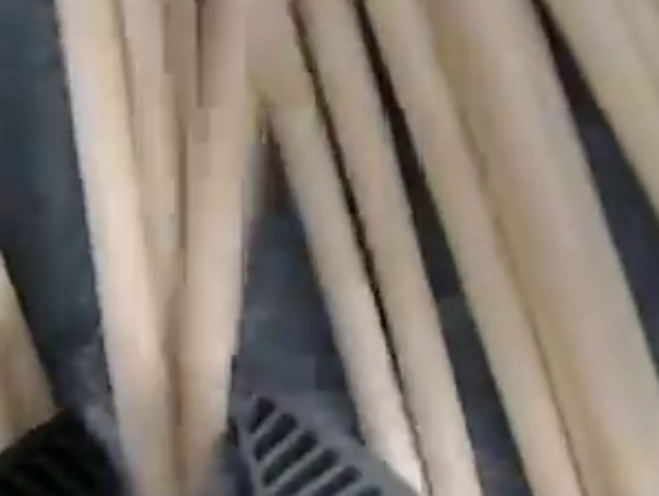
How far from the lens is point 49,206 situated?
11.7cm

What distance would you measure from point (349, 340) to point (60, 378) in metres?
0.04

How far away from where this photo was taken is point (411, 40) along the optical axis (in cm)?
11.1

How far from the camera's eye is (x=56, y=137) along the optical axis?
0.378ft

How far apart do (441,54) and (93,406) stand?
0.190ft

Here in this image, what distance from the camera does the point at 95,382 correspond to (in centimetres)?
12.1

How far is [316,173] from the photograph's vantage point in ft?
0.36

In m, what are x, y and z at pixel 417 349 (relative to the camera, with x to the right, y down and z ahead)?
(0.010, 0.012, 0.119)

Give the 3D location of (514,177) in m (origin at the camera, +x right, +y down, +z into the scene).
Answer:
(0.020, -0.008, 0.114)

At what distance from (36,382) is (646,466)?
7.3 cm

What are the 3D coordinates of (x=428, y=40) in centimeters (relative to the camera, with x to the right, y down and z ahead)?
(1.1, -2.3, 11.2)

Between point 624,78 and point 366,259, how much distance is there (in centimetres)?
3.4

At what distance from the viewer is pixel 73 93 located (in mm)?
107

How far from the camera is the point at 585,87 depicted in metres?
0.12

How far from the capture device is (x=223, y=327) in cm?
11.4

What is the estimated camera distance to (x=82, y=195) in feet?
0.38
